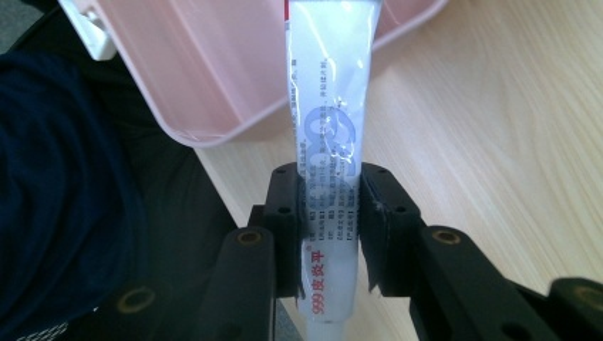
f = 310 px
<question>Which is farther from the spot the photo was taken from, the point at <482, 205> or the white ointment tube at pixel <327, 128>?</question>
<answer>The point at <482, 205>.</answer>
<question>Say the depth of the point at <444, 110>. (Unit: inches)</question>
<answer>10.4 inches.</answer>
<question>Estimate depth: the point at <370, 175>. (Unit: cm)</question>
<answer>9.6 centimetres.</answer>
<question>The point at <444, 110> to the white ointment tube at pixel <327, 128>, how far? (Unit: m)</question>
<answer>0.212 metres.</answer>
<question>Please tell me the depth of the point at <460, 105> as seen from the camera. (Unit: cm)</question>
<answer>26.1 centimetres.</answer>
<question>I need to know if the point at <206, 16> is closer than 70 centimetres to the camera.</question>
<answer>Yes.</answer>
